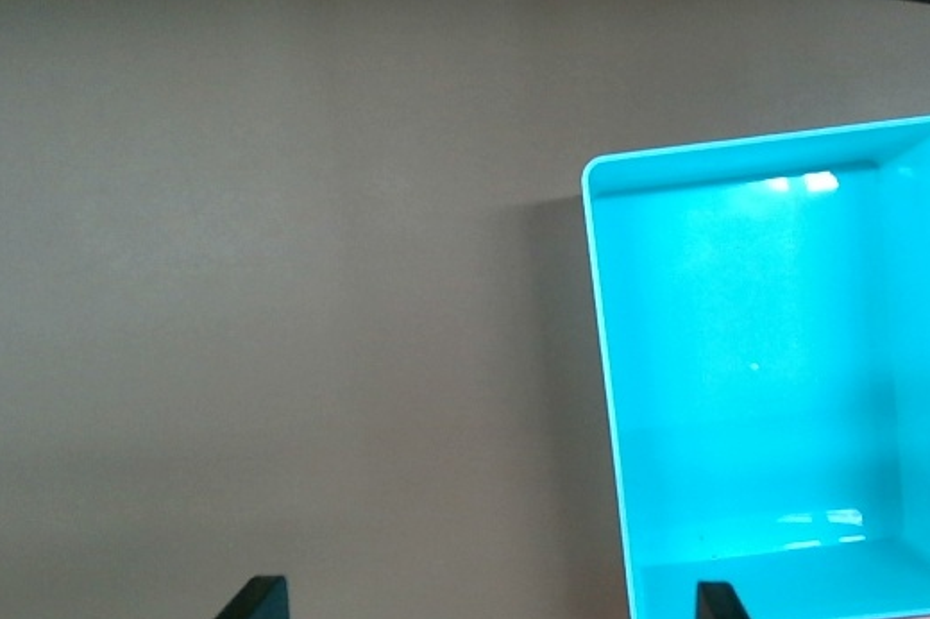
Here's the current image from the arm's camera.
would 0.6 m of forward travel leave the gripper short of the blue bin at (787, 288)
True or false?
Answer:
False.
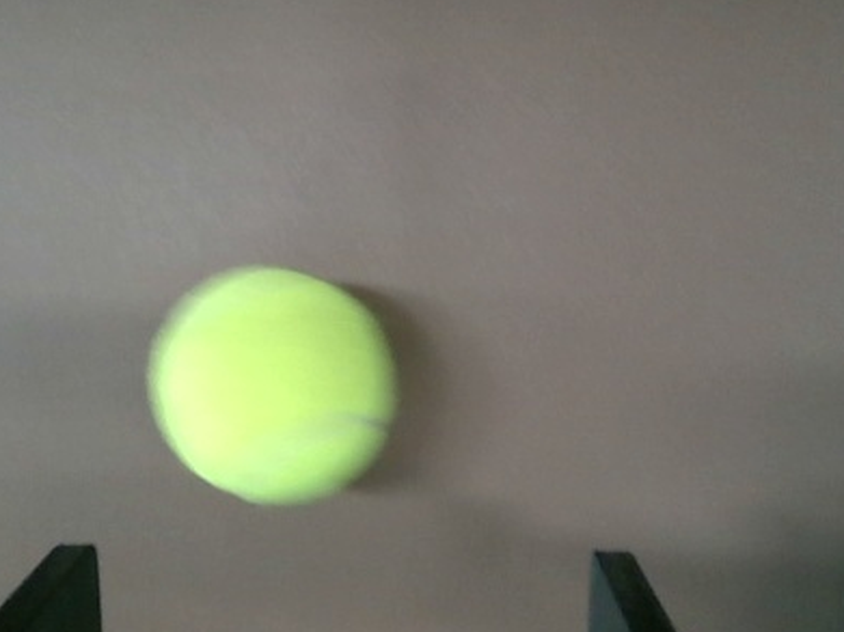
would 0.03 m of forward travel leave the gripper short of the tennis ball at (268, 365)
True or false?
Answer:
True.
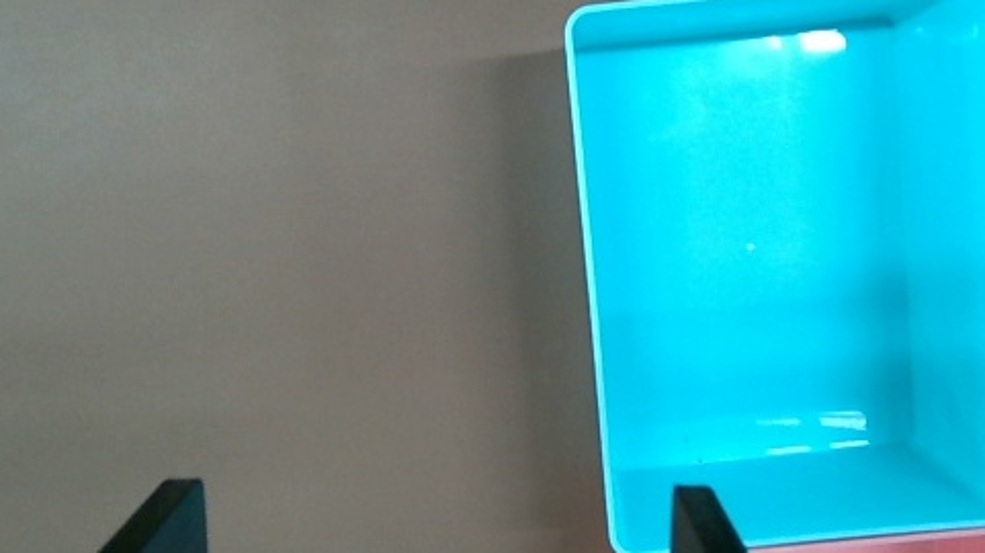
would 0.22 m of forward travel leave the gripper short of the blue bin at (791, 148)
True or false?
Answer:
True.
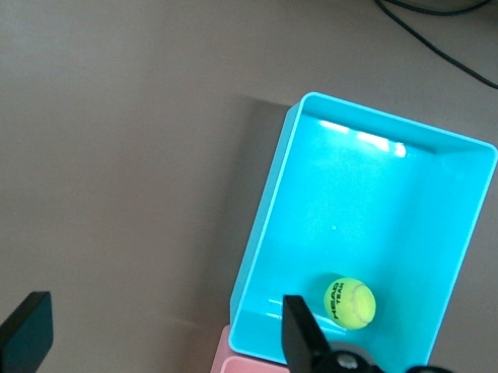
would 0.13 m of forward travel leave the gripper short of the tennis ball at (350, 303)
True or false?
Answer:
True.
